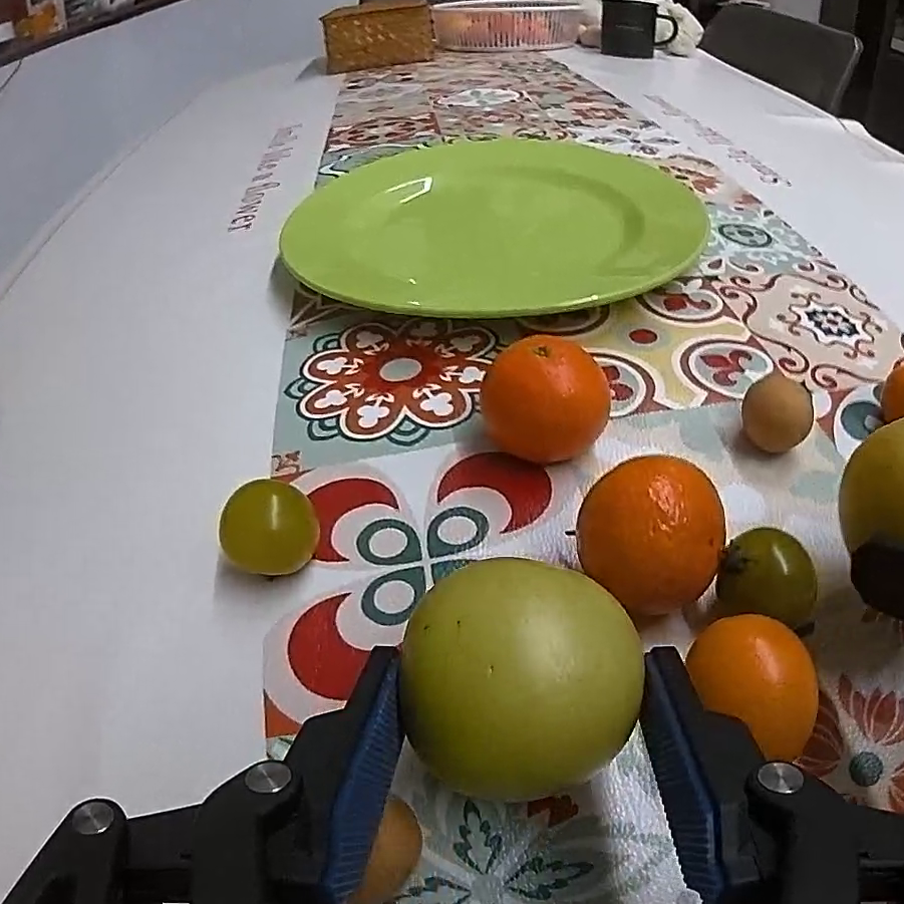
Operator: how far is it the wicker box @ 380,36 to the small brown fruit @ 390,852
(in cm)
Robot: 92.8 cm
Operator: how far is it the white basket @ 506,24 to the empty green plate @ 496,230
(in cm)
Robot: 69.0 cm
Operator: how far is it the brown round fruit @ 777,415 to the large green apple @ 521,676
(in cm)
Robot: 13.2 cm
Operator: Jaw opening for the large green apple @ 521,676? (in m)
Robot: Somewhere near 0.044 m.
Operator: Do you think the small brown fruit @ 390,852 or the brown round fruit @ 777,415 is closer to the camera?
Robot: It's the small brown fruit.
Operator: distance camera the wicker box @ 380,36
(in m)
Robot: It's about 0.663 m away.
